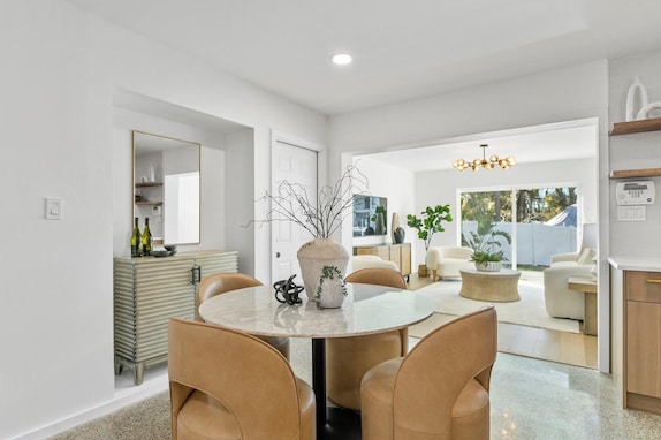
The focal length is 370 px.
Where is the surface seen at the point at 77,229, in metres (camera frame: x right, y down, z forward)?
(-1.48, 0.06, 2.20)

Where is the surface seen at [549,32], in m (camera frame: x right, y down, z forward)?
(1.47, -1.25, 2.49)

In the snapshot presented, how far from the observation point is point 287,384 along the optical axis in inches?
47.3

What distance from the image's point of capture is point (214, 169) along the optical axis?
3542mm

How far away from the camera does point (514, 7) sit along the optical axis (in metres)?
2.19

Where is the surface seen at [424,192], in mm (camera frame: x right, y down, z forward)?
(2264, -650, 8994)

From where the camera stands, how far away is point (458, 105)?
353cm

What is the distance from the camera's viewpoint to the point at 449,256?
7621 mm

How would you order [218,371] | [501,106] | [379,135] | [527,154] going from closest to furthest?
[218,371], [501,106], [379,135], [527,154]

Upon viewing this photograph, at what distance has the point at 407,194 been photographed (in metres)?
8.78

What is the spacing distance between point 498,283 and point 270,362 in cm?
492

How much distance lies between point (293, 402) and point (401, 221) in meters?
7.58

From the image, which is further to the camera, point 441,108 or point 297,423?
point 441,108

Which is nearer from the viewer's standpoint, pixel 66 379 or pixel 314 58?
pixel 66 379

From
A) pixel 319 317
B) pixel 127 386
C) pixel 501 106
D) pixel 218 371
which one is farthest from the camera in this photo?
pixel 501 106

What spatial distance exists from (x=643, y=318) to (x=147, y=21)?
351 centimetres

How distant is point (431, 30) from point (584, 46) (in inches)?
47.0

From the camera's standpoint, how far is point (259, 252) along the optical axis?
11.3 feet

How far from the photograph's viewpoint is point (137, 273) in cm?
252

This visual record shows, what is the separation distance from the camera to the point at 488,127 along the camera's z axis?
3.38 metres

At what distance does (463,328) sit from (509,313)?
3.92 meters

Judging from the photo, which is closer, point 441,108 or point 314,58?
point 314,58

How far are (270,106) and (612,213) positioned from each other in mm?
3017
